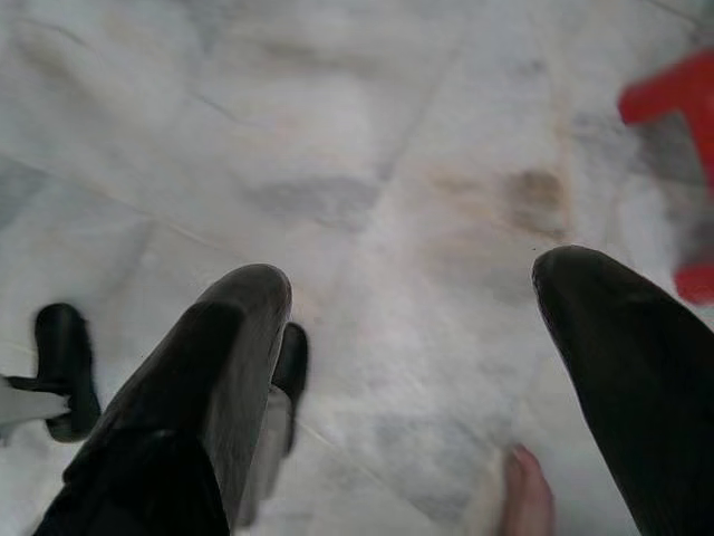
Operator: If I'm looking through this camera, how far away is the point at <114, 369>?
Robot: 62.8cm
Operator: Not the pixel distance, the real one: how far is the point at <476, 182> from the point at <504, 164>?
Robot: 4.9cm
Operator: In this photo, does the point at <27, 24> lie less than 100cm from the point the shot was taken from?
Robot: yes
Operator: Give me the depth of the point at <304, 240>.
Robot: 63.6cm
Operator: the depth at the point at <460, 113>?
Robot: 64.8cm
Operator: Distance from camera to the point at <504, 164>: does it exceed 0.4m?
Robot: yes
